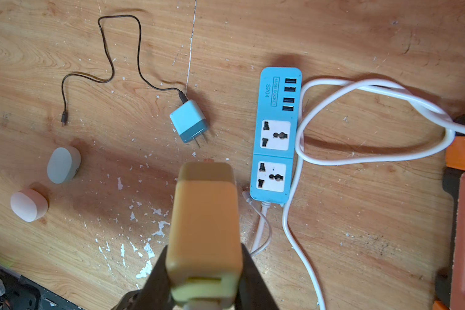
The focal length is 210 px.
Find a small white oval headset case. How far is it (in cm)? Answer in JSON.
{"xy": [63, 164], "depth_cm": 34.0}
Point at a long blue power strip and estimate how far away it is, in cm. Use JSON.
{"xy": [276, 133], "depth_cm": 26.0}
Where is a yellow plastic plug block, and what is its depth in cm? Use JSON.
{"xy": [204, 207], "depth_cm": 8.0}
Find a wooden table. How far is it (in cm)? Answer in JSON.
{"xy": [332, 5], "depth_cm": 26.8}
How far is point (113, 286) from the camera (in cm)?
35.8
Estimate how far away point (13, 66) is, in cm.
38.4
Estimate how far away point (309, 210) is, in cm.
28.5
